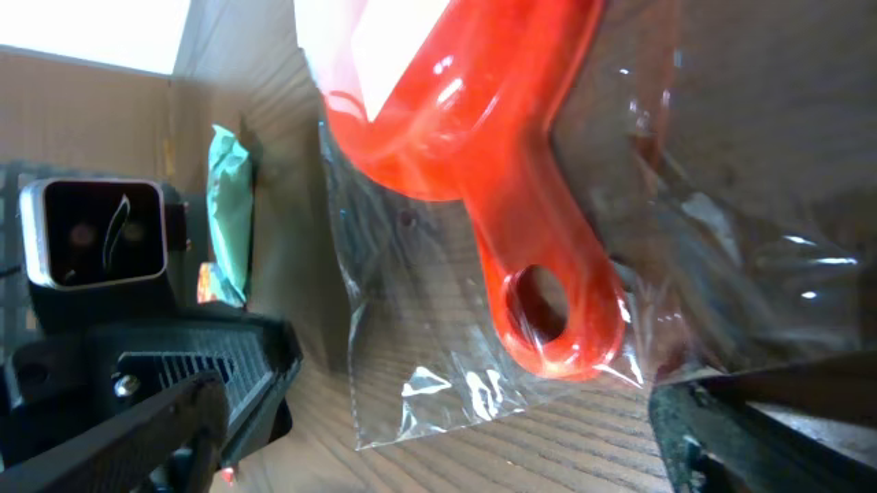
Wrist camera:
**Question:** How far are the gripper fingertips from the scoop? (Unit: m)
**Answer:** 0.089 m

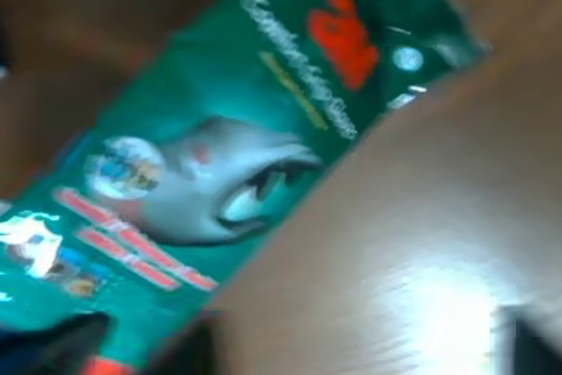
**Question:** How far are the gripper fingertips from the green packet? (Unit: m)
**Answer:** 0.183 m

